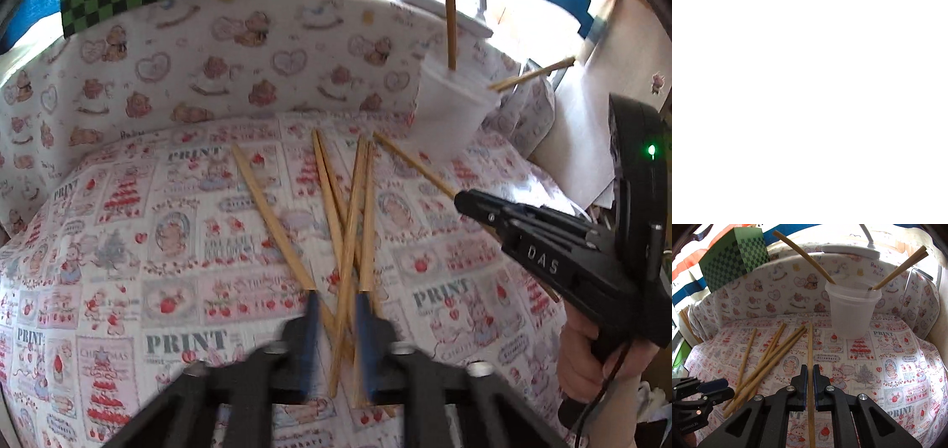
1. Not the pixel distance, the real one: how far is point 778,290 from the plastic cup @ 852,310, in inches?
6.9 in
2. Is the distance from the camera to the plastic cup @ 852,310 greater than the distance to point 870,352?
no
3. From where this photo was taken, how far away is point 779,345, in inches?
7.8 in
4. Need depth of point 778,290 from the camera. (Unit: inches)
8.8 in
